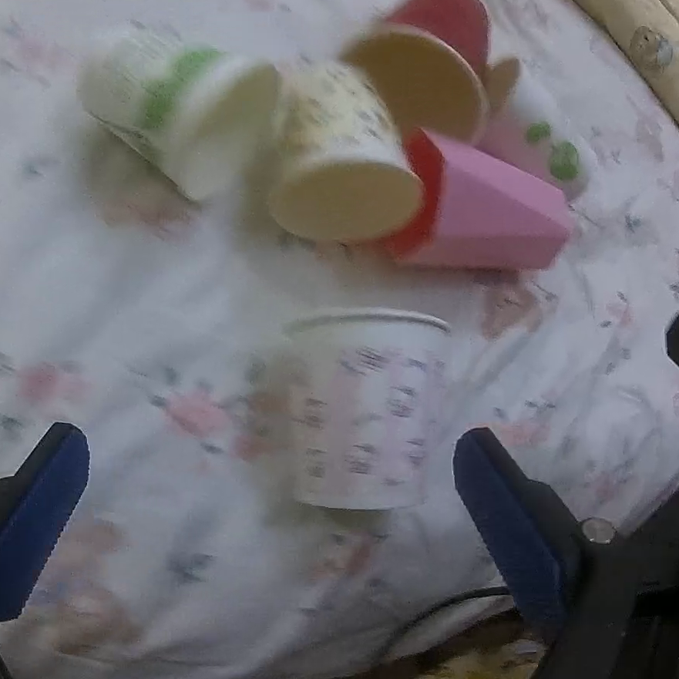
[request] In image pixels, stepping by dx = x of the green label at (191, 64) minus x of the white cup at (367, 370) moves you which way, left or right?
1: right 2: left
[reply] 2
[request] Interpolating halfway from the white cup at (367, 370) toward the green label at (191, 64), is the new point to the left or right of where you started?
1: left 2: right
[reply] 1
